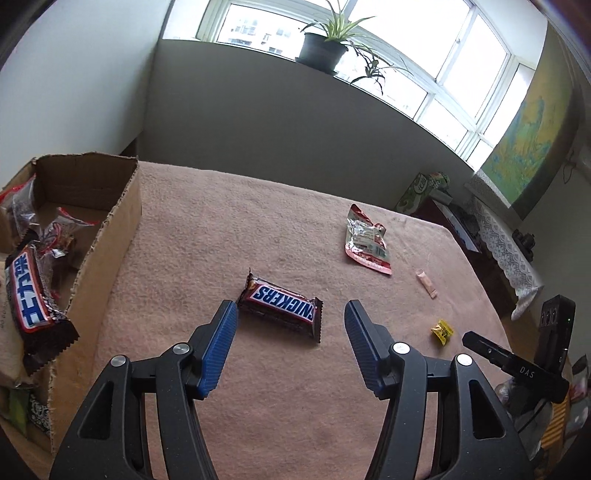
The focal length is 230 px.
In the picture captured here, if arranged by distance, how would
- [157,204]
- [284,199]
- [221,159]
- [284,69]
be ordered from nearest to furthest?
1. [157,204]
2. [284,199]
3. [284,69]
4. [221,159]

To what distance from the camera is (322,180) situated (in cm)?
85.6

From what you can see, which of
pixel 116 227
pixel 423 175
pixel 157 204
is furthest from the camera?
pixel 423 175

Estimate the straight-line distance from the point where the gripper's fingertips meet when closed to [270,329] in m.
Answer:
0.058

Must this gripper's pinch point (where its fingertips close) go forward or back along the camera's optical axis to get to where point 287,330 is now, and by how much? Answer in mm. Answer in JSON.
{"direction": "forward", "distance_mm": 49}

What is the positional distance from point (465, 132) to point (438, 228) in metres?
2.003

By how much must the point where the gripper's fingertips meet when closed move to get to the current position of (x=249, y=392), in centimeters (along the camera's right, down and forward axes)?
(-2.9, 6.8, 0.2)

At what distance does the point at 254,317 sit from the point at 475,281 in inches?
19.05

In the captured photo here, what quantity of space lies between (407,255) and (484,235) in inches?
43.08

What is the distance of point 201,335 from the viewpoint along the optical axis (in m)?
0.083

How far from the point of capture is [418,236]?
39.4 centimetres

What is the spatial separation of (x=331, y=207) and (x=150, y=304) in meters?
0.275

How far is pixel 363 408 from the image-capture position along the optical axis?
0.146 meters

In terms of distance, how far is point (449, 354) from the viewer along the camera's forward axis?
0.215 meters

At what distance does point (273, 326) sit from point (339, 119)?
72.5 centimetres

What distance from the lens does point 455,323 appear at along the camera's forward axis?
0.854ft

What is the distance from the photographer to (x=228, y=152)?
70.3 cm

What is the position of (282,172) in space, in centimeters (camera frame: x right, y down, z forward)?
(-3.4, -26.6, 80.2)

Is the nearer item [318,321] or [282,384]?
[282,384]

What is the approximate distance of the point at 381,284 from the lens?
0.263 m

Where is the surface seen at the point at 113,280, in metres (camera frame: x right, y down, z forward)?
(-0.143, 0.029, 0.140)

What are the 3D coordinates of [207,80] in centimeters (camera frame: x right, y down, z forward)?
(-24.7, -48.7, 50.8)

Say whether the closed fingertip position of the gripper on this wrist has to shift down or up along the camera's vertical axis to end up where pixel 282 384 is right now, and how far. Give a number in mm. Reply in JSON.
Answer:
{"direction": "down", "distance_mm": 68}

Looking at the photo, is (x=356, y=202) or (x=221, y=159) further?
(x=221, y=159)

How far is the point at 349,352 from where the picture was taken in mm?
183

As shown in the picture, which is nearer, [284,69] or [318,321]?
[318,321]

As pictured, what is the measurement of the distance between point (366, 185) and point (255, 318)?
0.873 m
